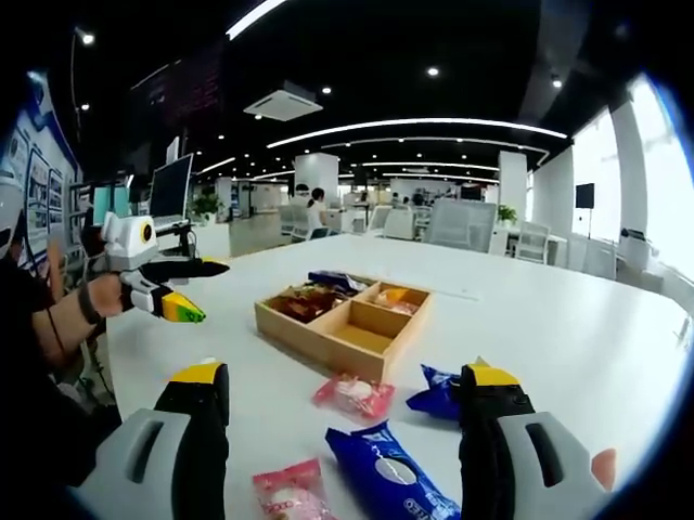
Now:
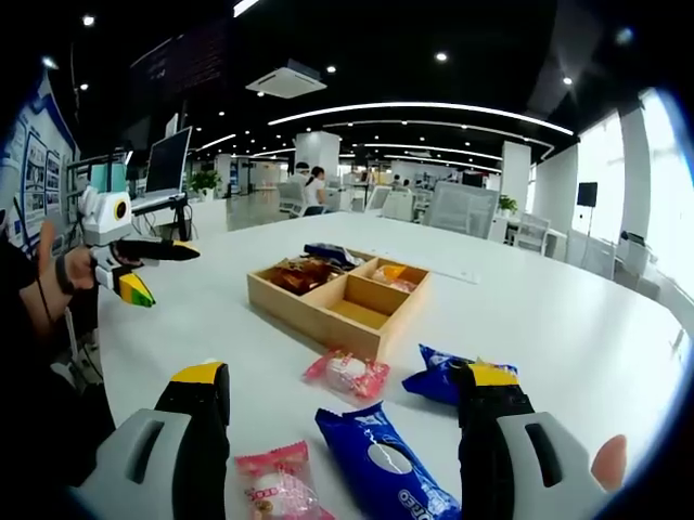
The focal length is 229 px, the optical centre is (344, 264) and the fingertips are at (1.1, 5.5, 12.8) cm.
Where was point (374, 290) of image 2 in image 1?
[377, 315]
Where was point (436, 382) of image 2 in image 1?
[438, 401]
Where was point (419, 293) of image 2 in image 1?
[420, 314]
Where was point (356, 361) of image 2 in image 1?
[362, 383]
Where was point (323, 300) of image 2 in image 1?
[329, 327]
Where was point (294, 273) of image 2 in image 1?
[300, 301]
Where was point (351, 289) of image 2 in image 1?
[355, 315]
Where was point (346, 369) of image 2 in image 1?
[353, 391]
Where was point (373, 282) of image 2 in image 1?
[376, 306]
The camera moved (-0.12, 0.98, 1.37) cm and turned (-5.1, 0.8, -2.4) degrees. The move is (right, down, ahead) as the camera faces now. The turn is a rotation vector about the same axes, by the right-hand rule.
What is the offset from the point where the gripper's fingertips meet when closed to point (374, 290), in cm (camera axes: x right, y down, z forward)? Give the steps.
In image 1: (377, 315)
Lens distortion: small
With the camera's turn undone = (377, 315) rotated by (5.1, -0.8, 2.4) degrees = (372, 295)
Parallax in y = 295 - 290 = 5 px, too small to triangulate
Estimated depth: about 30.6 cm
Right of the camera = (x - centre x) * depth / focal length = (374 - 344) * 30.6 / 229 = 4.0 cm
Down from the camera = (y - centre y) * depth / focal length = (290 - 264) * 30.6 / 229 = 3.5 cm
From the fingertips = (right, down, depth) - fingertips = (4.0, 3.5, 30.6) - (1.1, 5.5, 12.8) = (2.9, -2.0, 17.8) cm
Between the fingers? no
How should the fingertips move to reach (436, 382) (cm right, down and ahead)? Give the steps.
In image 1: (438, 401)
Lens distortion: too large to triangulate
Estimated depth: about 16.1 cm
Right of the camera: about 7.6 cm
Down from the camera: about 9.9 cm
From the fingertips = (right, down, depth) - fingertips = (7.6, 9.9, 16.1) - (1.1, 5.5, 12.8) = (6.5, 4.4, 3.3) cm
Between the fingers? no
